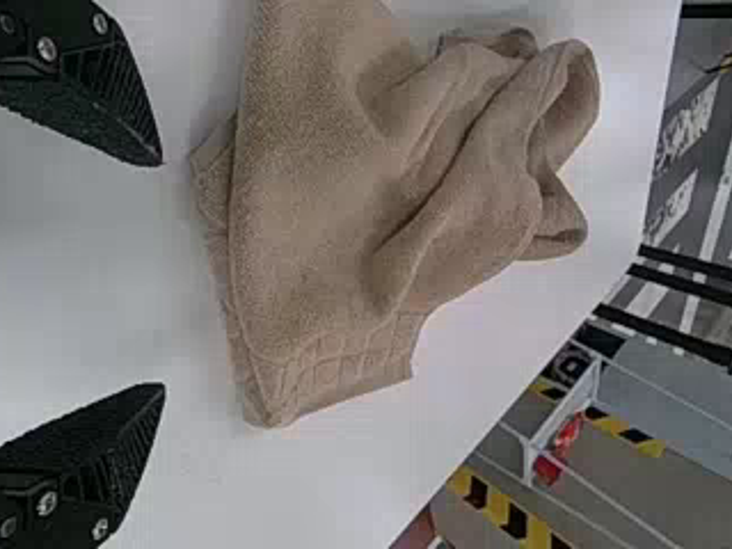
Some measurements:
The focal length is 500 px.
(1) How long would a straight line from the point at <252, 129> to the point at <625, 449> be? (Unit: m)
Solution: 2.38
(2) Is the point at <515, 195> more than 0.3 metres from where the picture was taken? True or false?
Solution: True.
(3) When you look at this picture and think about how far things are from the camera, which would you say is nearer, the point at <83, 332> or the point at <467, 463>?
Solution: point at <83, 332>
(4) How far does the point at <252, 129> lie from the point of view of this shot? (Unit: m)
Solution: 0.26
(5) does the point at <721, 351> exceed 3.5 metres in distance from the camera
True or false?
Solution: False.
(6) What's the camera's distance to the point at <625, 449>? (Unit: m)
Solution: 2.16
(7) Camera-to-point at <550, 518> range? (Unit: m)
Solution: 1.98
